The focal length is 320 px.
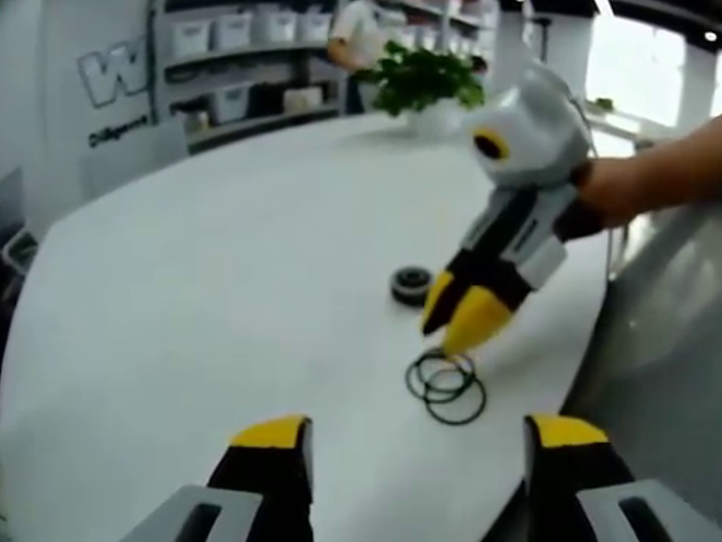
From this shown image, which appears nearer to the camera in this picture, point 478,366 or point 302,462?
point 302,462

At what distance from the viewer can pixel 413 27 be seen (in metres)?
2.70

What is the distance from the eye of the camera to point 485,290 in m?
0.19

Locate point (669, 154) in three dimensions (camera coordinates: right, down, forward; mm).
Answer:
(237, -95, 151)

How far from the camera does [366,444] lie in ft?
0.60

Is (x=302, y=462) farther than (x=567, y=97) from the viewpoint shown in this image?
No

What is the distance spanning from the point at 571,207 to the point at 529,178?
1.45 inches

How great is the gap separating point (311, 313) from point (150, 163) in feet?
3.62

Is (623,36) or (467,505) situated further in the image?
(623,36)

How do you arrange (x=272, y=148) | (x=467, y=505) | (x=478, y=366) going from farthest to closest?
(x=272, y=148)
(x=478, y=366)
(x=467, y=505)

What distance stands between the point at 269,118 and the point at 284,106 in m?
0.26

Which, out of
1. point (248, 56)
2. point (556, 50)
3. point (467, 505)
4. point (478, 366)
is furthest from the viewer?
point (556, 50)

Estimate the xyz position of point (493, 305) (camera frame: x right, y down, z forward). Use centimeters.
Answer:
(8.0, 2.1, 18.3)

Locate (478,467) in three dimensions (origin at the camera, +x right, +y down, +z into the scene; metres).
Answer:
(0.067, 0.121, 0.161)

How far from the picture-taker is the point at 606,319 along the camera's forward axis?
0.27 meters

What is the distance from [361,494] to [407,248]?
0.27 meters

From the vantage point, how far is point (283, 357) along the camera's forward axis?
25.0 cm

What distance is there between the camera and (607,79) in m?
2.97

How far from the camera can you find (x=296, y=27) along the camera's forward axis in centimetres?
185.2

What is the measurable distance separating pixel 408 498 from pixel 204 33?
2.34 metres

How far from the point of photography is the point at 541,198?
0.604 feet

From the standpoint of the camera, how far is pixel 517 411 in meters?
0.19

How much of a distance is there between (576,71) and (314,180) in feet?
16.40
